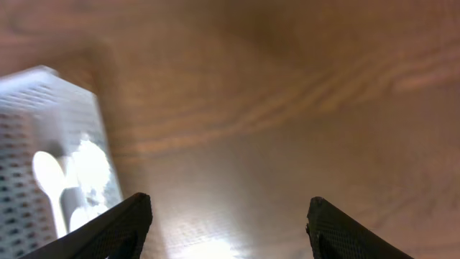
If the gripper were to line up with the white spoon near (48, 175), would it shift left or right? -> left
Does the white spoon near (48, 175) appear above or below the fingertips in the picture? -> above
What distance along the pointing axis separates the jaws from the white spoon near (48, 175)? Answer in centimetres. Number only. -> 20.8
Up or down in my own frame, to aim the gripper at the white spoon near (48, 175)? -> down
